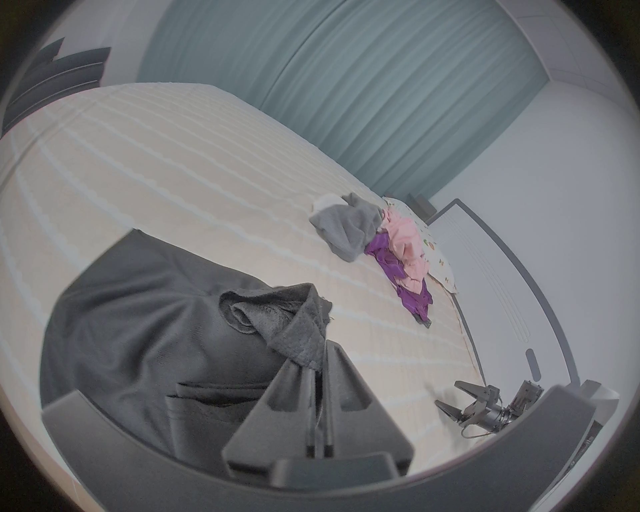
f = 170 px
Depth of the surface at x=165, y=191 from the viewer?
20.0 centimeters

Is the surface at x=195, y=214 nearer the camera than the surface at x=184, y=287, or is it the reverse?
the surface at x=184, y=287

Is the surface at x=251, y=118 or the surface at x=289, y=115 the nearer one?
the surface at x=251, y=118

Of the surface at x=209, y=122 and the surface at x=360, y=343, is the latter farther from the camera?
no

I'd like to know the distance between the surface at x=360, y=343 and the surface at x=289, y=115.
154.9 centimeters

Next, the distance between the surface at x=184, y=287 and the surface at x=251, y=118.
88.8 centimeters

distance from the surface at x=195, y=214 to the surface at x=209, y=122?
43.8 centimeters

